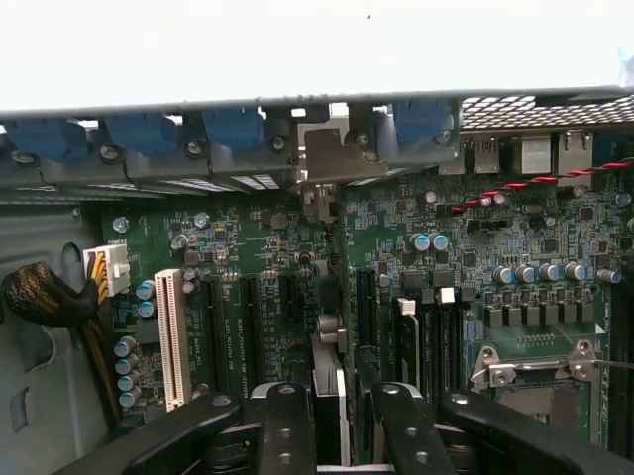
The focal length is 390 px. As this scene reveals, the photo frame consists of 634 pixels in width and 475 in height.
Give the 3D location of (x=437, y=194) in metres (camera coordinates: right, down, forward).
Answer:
(0.065, -0.026, 0.207)

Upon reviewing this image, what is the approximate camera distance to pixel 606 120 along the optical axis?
16.7 centimetres

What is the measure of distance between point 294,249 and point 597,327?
0.18 metres

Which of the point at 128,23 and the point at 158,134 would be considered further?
the point at 158,134

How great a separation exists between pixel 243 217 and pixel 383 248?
0.250 feet

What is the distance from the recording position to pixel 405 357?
0.20 m

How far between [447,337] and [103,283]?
175 millimetres

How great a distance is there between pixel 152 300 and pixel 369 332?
0.377ft

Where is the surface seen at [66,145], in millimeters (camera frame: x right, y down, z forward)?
(-54, -21, 84)

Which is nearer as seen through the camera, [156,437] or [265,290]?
[156,437]

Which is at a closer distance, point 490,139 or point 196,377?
point 490,139

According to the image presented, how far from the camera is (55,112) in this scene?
5.4cm

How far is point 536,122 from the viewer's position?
164mm

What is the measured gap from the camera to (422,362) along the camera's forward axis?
21.1 centimetres

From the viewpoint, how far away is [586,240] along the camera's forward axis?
0.21 m

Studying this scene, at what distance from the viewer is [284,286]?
0.20 m

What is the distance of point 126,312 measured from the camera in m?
0.20

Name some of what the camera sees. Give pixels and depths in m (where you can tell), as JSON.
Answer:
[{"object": "green motherboard", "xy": [495, 248], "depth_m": 0.212}, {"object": "gpu", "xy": [329, 391]}]
